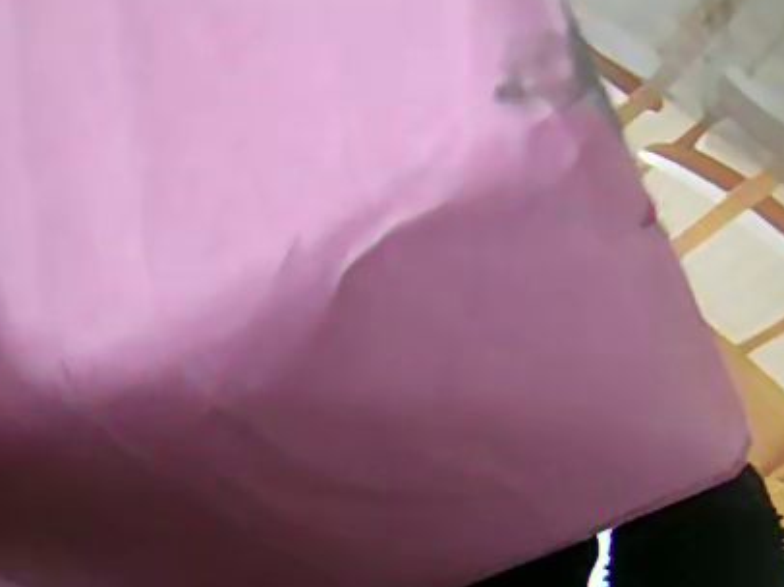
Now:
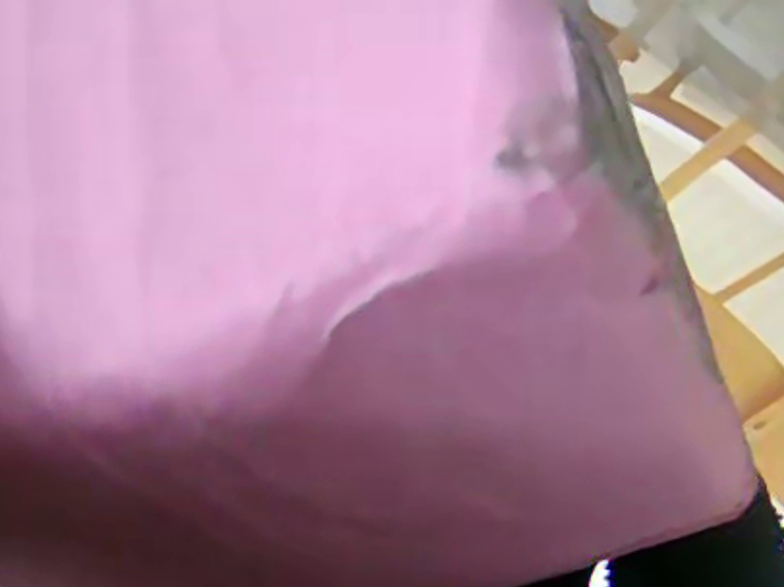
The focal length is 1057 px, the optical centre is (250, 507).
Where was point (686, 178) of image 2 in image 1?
[707, 229]
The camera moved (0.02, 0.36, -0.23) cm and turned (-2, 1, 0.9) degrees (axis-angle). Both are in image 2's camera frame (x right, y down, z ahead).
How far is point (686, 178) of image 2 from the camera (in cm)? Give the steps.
In image 1: (707, 229)
Lens distortion: small
Corrected for the turn = (707, 229) rotated by (2, -1, -0.9) degrees = (685, 184)
Disparity in y = 184 - 178 = 6 px, too small to triangulate
Depth by eye ≈ 48.9 cm
